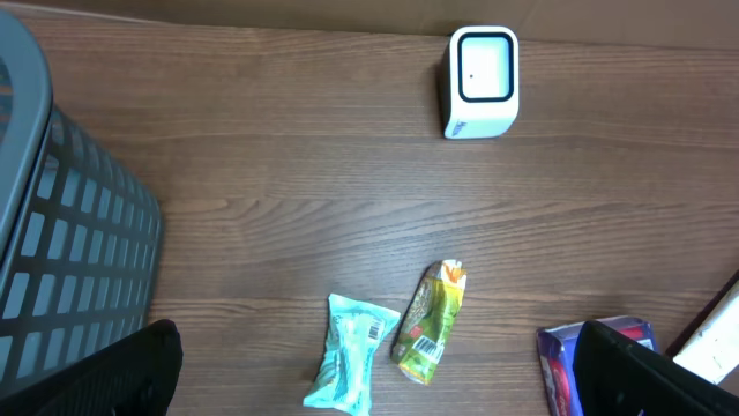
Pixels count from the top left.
Question: The distance from the gripper fingertips to the white barcode scanner is what?
(A) 17.4 inches
(B) 31.1 inches
Answer: A

Question: Determine if the end effector, advanced 8.1 inches along its pointing direction, would still be short of the teal packet near (363, 321).
(A) No
(B) Yes
Answer: B

Question: In this picture, the purple-red packet near (555, 339) is left of the gripper or right?
(A) right
(B) left
Answer: A

Question: the depth at the green snack packet near (422, 341)?
(A) 16.1 inches
(B) 27.0 inches
Answer: A

Question: Sideways, where's the green snack packet near (422, 341) compared to the fingertips?
(A) left by 2.1 inches
(B) right by 2.1 inches
Answer: B

Question: Moving forward 8 inches along where it's aimed, does the hand stay short of the purple-red packet near (555, 339)?
(A) Yes
(B) No
Answer: A

Question: does the gripper need to shift left to line up with the teal packet near (363, 321)
(A) Yes
(B) No
Answer: A

